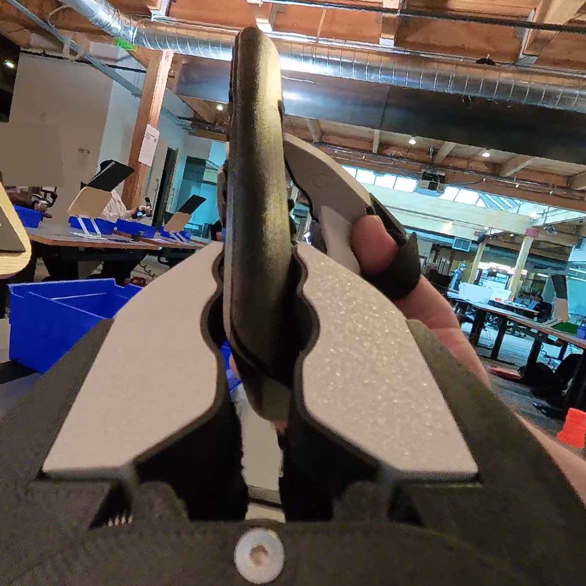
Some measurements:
(1) If I'm looking through this camera, how far away is pixel column 304, row 185?
Solution: 18.0 cm
(2) Could you check if pixel column 456, row 534 is closer to the camera than 2 cm? Yes or no?
Solution: no
(3) Need to know how much deeper pixel column 548, row 42 is than pixel column 278, row 209.
Solution: 327.5 cm
(4) Pixel column 256, row 526 vs pixel column 176, row 324: is the first one nearer the camera? Yes or no?
Solution: yes
(5) Pixel column 278, row 209 to pixel column 548, row 42, how far?
Solution: 436.5 cm
